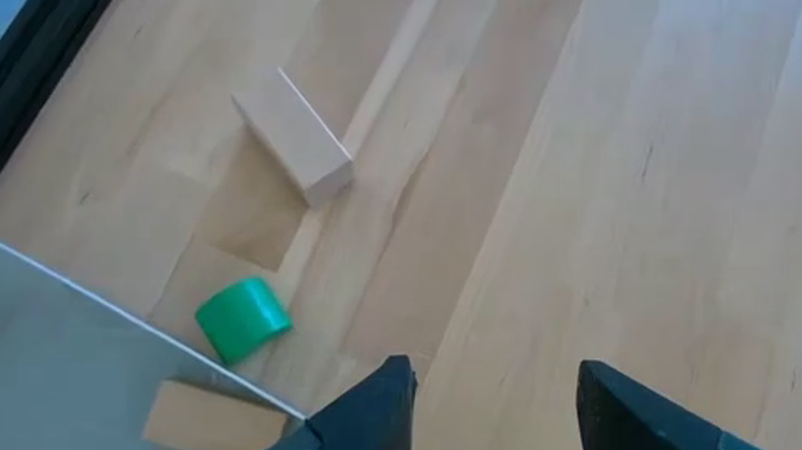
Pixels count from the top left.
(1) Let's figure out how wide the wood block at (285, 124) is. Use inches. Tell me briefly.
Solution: Edge to edge, the wood block at (285, 124) spans 1.1 inches.
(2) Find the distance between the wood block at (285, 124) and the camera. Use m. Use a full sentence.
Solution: From the viewpoint of this photo, the wood block at (285, 124) is 0.272 meters away.
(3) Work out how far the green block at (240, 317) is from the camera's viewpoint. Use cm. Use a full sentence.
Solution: The green block at (240, 317) appears at a camera distance of 26.3 centimeters.
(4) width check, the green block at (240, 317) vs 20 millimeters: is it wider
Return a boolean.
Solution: true
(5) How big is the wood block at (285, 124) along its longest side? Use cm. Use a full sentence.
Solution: The physical length of the wood block at (285, 124) comes to roughly 6.4 centimeters.
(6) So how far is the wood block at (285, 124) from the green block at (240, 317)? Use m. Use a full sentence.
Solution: As the crow flies, the wood block at (285, 124) to the green block at (240, 317) is 0.100 meters.
